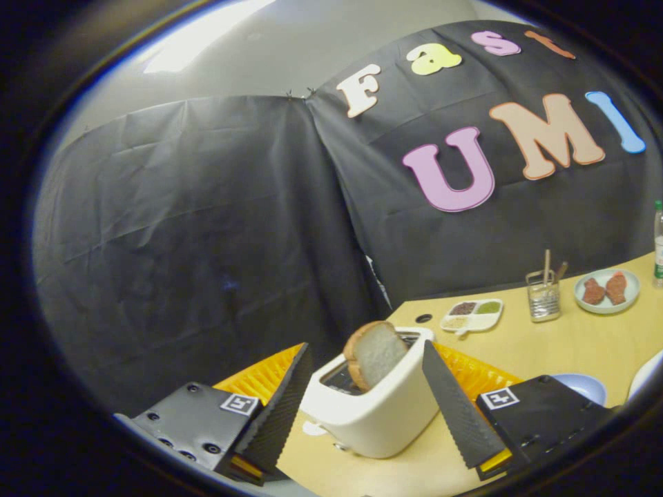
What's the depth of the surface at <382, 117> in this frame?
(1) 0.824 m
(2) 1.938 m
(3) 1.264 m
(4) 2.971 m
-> 1
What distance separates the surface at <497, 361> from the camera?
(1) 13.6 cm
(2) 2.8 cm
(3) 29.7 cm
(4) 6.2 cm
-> 3
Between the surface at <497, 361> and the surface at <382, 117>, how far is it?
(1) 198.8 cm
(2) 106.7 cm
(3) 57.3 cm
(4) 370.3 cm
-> 2
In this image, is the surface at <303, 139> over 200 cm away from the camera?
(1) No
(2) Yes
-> 1
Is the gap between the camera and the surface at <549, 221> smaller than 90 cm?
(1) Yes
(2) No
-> 1
